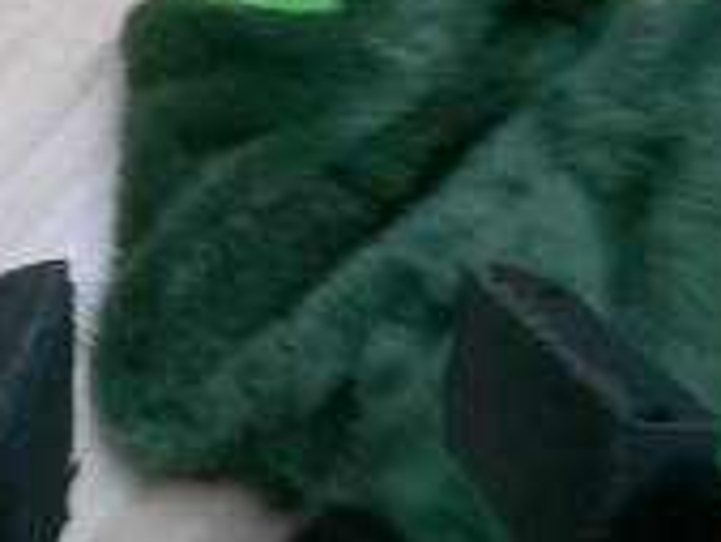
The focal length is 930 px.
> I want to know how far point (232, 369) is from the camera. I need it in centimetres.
roughly 15.5 centimetres
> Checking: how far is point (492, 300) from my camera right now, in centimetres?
roughly 9.7 centimetres
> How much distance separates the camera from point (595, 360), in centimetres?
roughly 8.4 centimetres
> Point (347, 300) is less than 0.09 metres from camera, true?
no
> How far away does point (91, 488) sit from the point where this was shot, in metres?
roughly 0.161 metres
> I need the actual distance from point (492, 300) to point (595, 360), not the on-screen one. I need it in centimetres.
roughly 1.6 centimetres
